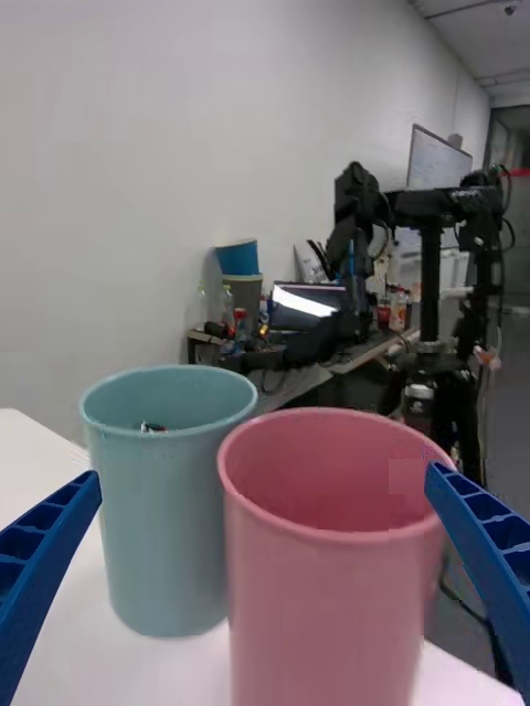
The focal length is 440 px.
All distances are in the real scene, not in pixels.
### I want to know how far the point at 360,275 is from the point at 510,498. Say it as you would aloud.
one hundred ninety-two centimetres

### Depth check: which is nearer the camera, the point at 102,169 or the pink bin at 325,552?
the pink bin at 325,552

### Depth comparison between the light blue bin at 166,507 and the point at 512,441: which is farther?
the point at 512,441

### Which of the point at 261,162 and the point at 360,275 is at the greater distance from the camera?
the point at 261,162

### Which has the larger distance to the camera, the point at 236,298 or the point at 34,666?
the point at 236,298

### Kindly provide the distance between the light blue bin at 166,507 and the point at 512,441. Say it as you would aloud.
two hundred seventy centimetres

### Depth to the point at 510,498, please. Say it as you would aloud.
two hundred two centimetres

